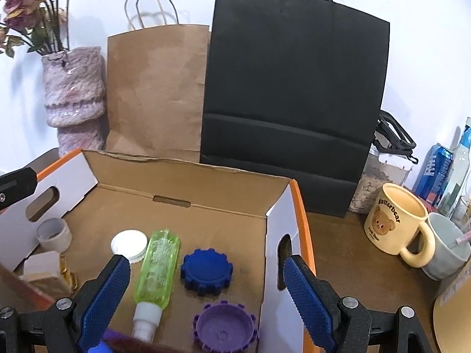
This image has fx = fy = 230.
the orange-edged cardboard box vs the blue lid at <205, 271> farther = the orange-edged cardboard box
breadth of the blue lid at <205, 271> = 52 millimeters
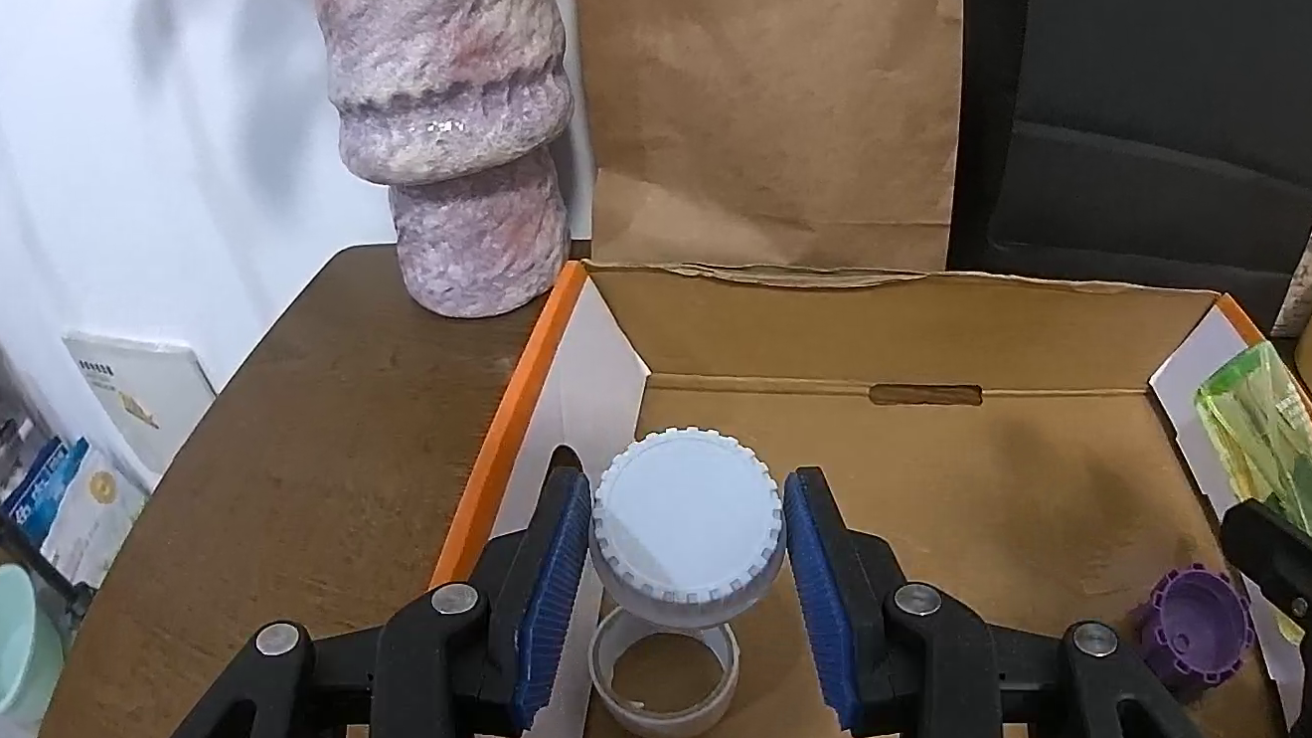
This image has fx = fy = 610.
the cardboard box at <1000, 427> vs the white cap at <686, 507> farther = the cardboard box
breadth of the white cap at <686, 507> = 34 millimeters
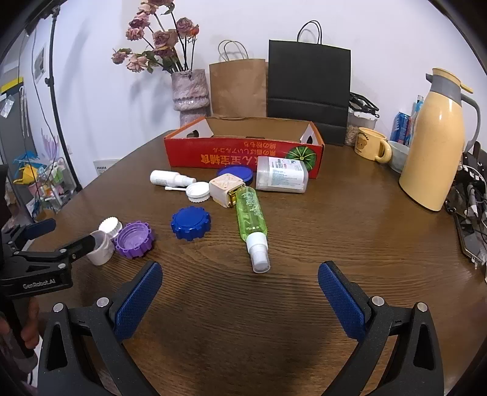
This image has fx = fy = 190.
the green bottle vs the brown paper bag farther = the brown paper bag
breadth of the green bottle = 32 millimeters
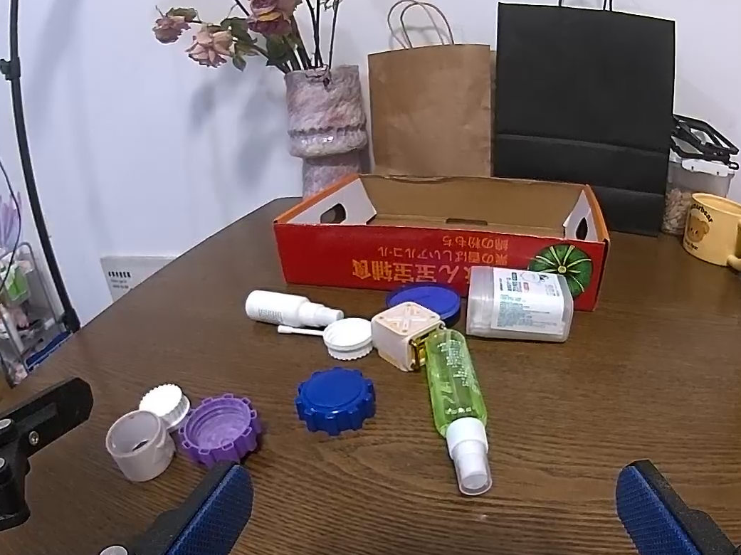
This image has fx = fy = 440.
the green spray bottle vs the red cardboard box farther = the red cardboard box
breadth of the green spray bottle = 32 millimeters
